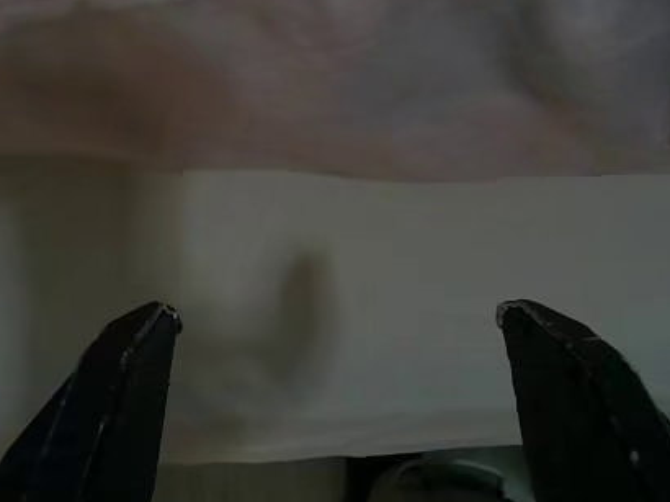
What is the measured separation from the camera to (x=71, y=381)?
3.20 inches

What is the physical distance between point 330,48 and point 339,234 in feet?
0.329

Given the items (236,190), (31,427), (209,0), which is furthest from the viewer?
(236,190)

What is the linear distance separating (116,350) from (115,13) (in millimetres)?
80

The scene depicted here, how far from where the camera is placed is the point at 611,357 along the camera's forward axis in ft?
0.289

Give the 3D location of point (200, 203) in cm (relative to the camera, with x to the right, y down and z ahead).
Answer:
(-4.7, -1.7, 23.2)

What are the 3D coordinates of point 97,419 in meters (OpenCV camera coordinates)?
(-0.028, 0.020, 0.076)

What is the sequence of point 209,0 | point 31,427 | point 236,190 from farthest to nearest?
1. point 236,190
2. point 209,0
3. point 31,427

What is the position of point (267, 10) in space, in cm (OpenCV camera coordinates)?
(-1.4, -4.9, 13.4)

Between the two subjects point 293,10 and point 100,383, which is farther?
point 293,10

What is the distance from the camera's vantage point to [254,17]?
13.6 cm

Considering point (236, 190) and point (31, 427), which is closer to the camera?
point (31, 427)

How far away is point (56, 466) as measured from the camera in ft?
0.230

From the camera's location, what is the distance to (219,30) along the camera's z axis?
139mm

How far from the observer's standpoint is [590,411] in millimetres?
82

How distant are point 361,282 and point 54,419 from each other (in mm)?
170

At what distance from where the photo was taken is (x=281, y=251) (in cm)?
23.6

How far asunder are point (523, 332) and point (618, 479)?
0.033 meters

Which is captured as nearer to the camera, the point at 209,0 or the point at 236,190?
the point at 209,0

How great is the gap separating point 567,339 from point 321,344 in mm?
155

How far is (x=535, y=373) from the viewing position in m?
0.100

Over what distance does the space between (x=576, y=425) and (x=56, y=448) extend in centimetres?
6.3

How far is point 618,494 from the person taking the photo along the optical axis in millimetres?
76
